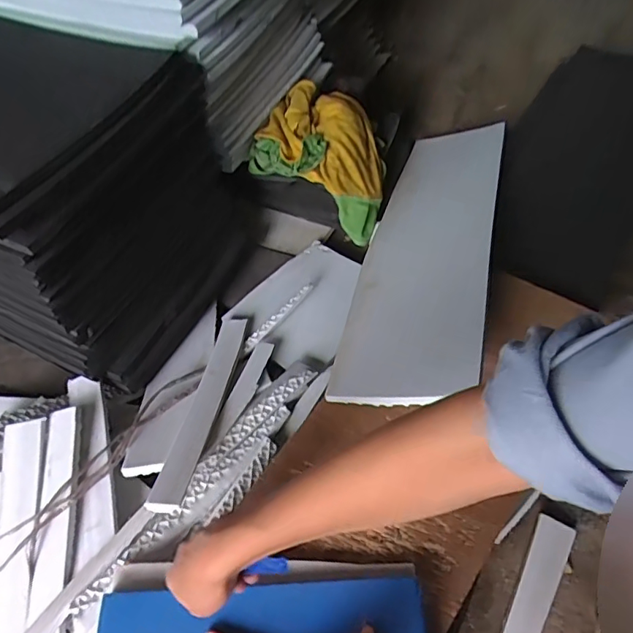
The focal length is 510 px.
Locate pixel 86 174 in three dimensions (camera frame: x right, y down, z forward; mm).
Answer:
(-247, -153, 554)

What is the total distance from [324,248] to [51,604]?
54.7 centimetres

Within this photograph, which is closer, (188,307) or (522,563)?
(522,563)

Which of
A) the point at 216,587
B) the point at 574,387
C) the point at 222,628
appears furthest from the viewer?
the point at 222,628

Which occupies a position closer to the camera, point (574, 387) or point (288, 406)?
point (574, 387)

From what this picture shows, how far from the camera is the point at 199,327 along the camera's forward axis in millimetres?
730

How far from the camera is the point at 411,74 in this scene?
108.2cm

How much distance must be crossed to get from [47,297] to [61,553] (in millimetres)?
260

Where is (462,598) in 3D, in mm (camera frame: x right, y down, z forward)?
(134, 259, 473)

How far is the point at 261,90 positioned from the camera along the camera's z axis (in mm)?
746

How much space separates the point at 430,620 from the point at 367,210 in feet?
1.746

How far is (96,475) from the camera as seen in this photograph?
0.569 metres

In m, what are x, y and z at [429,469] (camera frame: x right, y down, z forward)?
(0.065, 0.088, 0.298)

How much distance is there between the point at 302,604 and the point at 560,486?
0.987ft

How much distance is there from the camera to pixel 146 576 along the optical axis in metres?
0.479

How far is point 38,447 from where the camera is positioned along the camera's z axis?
1.900ft

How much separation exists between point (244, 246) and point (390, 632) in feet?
1.777

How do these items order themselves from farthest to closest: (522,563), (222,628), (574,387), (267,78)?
(267,78), (522,563), (222,628), (574,387)

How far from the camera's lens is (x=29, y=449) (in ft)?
1.894

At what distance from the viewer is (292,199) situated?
31.90 inches

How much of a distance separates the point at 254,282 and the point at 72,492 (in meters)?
0.367

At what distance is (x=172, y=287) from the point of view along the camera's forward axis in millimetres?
702

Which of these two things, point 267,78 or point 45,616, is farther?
point 267,78
